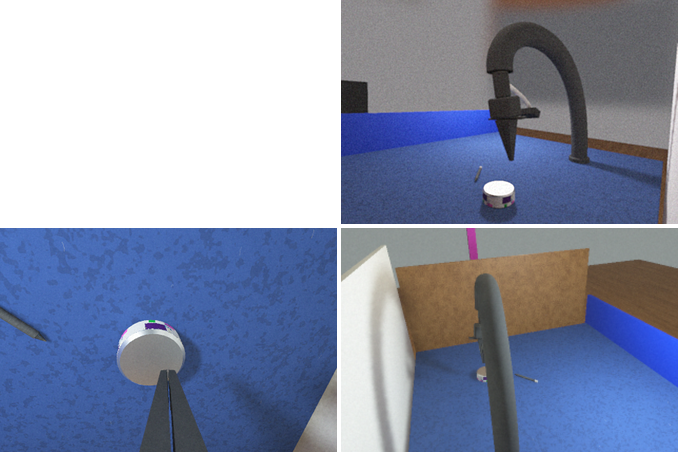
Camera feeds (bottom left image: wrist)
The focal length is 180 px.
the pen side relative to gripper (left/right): Left.
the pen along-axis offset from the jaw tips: 75 mm.
